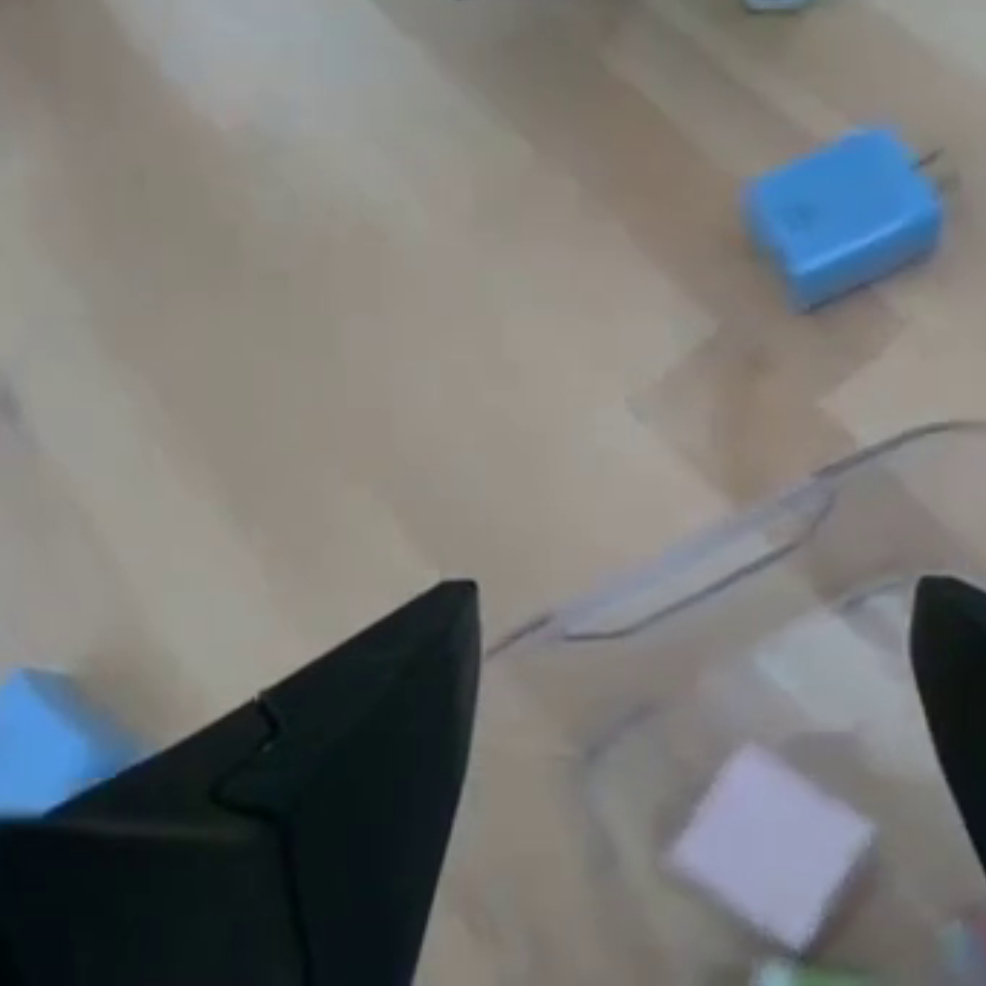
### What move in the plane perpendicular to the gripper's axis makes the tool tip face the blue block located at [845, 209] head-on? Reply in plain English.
The planar move that aligns the end effector with the blue block located at [845, 209] is 0.067 m to the right and 0.023 m up.

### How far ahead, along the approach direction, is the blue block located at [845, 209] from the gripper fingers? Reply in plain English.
In the pointing direction, the distance still to close between the jaws and the blue block located at [845, 209] is 0.239 m.

